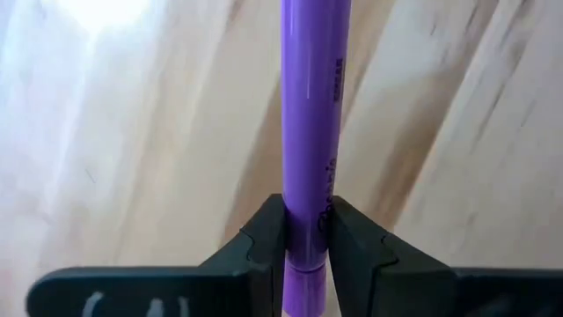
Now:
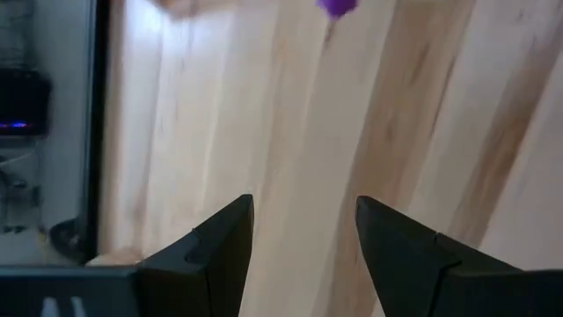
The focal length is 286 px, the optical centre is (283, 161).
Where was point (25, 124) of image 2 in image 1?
out of view
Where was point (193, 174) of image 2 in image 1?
[44, 160]
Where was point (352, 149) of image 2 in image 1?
[246, 150]
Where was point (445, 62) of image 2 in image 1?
[358, 62]
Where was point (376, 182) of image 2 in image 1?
[269, 193]
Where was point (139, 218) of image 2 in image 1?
out of view
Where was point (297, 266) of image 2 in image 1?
hidden
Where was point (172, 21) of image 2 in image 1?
out of view
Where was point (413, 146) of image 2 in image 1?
hidden
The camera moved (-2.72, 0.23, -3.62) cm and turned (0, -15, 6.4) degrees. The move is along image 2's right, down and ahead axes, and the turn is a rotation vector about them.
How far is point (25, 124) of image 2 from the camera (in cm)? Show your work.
Same point in image 1: out of view, so can't triangulate
Depth by eye ≈ 218.2 cm
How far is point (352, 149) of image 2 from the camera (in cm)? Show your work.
Same point in image 1: (246, 150)
Lens distortion: small
Without the rotation = (246, 150) rotated by (0, 15, -6.4) degrees = (320, 150)
Disparity in x = 320 − 352 = -32 px
Pixels from centre = 320 − 283 = 37 px
Depth = (focal length × move right − pixels from centre × move ahead) ÷ disparity = (286 × (-2.72) − 37 × (-3.62)) ÷ (-32) = (-777.92 − (-133.94)) ÷ (-32) = -643.98 ÷ (-32) = 20.1 cm
